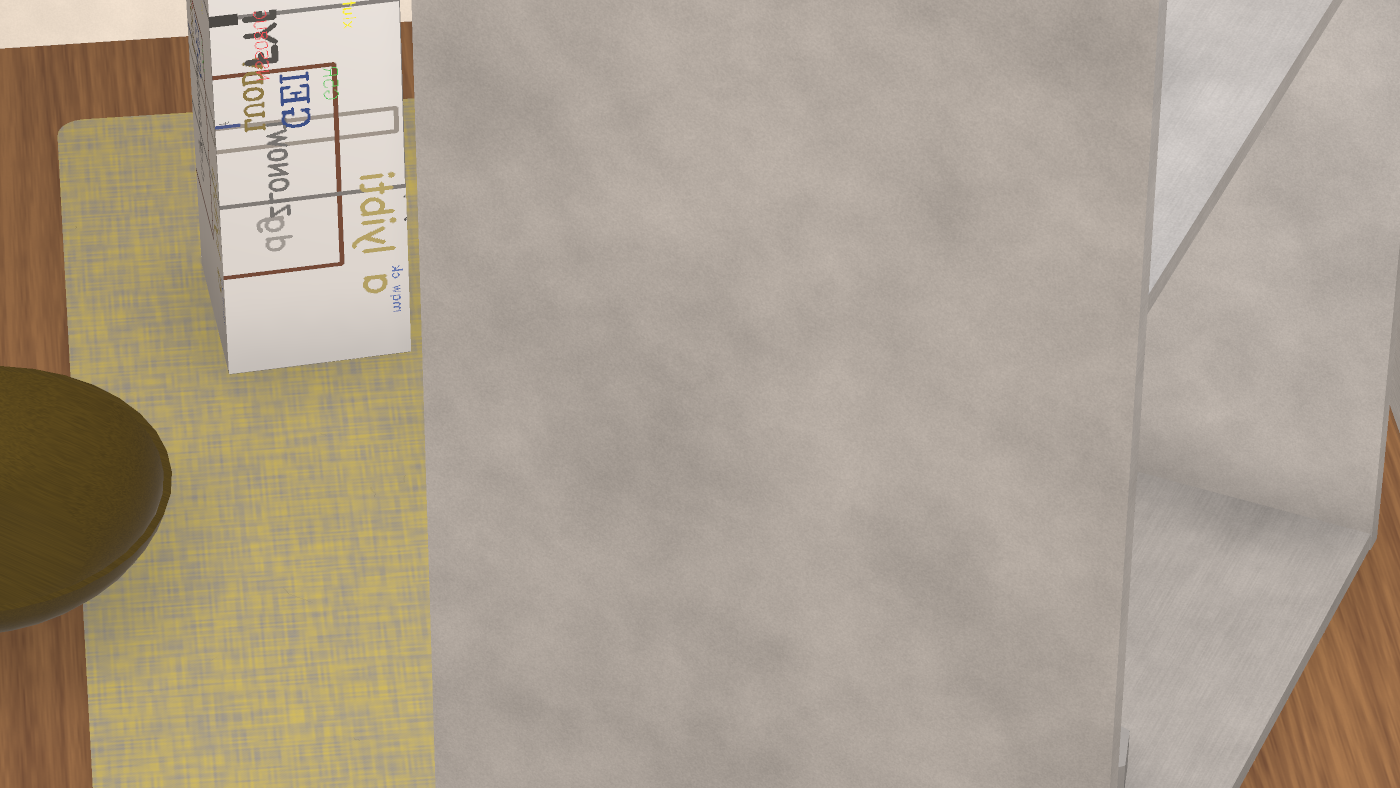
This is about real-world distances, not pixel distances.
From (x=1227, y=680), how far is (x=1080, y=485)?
0.984ft

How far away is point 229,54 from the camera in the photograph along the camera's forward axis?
2.153 metres

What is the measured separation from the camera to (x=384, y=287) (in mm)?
2232

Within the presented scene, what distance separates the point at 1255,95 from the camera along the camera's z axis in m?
1.851

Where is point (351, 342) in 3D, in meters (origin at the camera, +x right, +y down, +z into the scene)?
(-0.132, -0.020, 2.244)

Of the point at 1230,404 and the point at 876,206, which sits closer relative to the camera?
the point at 876,206

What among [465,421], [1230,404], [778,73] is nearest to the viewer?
[778,73]

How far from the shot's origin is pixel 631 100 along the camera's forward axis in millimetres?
1795

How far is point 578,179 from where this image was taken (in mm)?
1822

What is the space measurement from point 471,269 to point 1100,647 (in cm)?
23.1

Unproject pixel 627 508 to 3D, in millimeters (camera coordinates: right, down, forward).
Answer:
(-23, 37, 1894)

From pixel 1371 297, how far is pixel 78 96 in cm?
57.9

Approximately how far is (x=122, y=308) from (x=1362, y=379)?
487 mm

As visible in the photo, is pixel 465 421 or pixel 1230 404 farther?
pixel 1230 404

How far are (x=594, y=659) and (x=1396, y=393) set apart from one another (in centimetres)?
138.4

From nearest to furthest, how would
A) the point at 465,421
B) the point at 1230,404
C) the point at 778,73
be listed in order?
the point at 778,73
the point at 465,421
the point at 1230,404

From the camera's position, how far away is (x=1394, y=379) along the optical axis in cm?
326.5

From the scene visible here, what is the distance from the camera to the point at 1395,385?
3261 millimetres

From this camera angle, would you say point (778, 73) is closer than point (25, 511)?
Yes

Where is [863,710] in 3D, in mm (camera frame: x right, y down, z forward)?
(53, 102, 1902)

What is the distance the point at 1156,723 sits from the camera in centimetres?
207.4

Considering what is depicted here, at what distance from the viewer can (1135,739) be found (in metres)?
2.067

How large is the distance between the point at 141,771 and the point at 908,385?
1.256 ft
